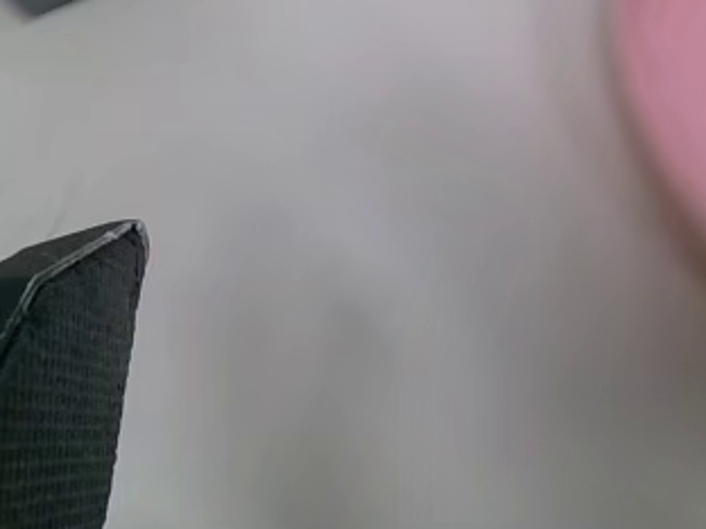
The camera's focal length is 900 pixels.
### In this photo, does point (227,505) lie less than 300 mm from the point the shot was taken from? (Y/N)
Y

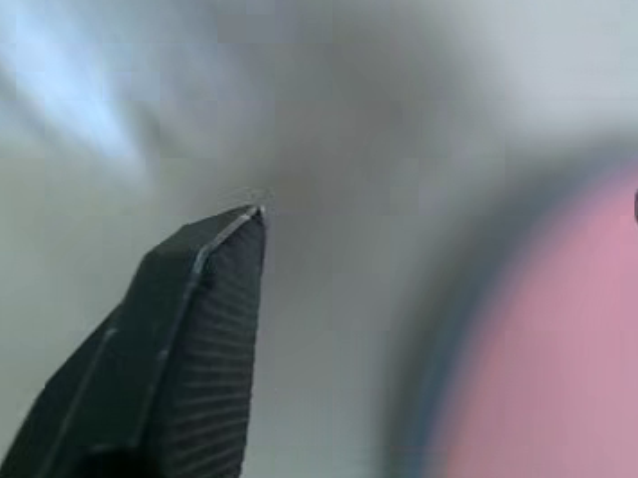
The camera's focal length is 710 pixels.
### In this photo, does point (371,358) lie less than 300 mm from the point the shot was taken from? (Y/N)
Y

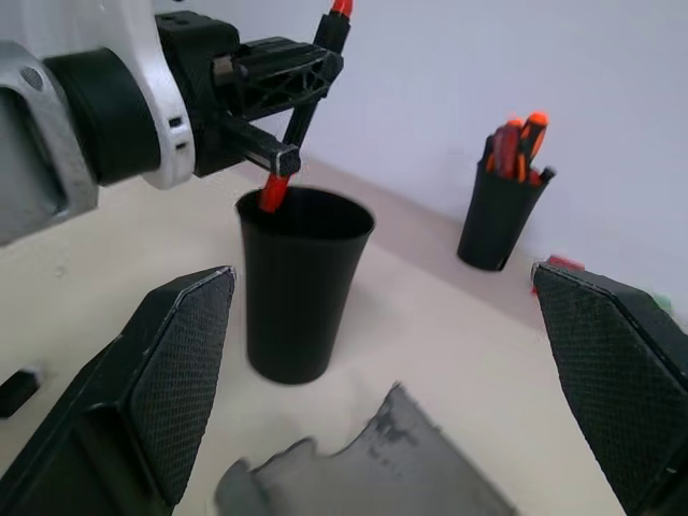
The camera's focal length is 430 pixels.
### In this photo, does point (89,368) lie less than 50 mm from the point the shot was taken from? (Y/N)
N

